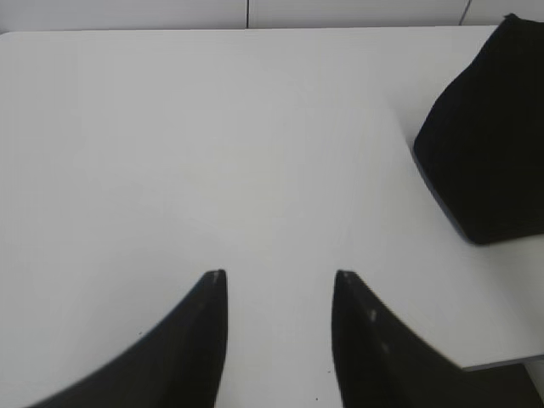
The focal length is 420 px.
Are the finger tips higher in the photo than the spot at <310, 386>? Yep.
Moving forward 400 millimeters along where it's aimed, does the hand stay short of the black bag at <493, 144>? nope
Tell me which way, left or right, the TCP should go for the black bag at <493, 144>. I'm going with right.
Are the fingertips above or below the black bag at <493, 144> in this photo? In the photo, the fingertips are below the black bag at <493, 144>.
